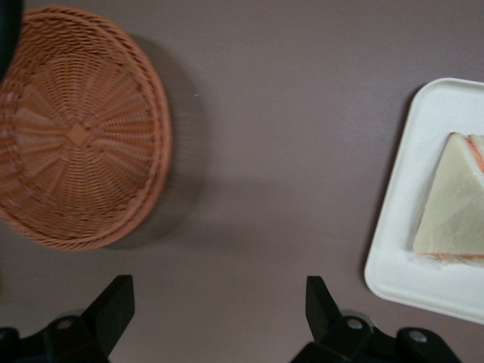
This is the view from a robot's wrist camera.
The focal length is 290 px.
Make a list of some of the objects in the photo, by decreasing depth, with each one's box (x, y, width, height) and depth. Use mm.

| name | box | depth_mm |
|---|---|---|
| brown wicker basket | [0, 6, 172, 244] | 391 |
| white rectangular tray | [365, 79, 119, 245] | 328 |
| wrapped triangle sandwich | [413, 132, 71, 127] | 304 |

